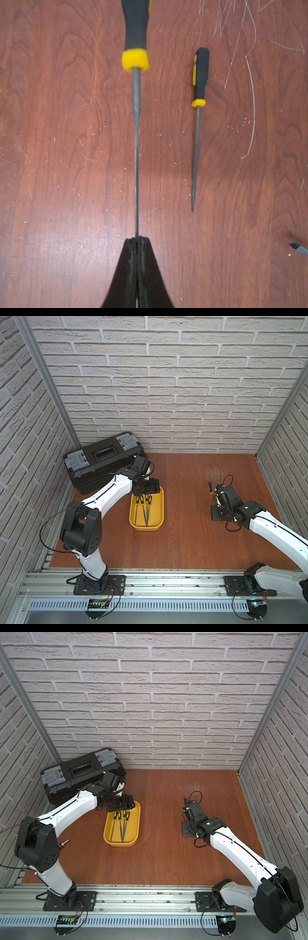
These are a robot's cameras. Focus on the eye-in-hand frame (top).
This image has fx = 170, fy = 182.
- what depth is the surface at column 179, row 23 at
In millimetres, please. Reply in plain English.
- Approximately 219 mm.
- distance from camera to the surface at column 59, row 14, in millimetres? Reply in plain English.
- Its depth is about 210 mm.
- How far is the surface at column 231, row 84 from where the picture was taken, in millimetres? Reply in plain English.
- The surface at column 231, row 84 sits about 220 mm away.
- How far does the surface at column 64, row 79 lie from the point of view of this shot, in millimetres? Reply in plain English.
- Close to 208 mm.
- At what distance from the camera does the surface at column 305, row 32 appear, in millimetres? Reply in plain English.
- That's 230 mm.
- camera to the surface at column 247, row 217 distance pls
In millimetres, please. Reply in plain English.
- Roughly 215 mm.
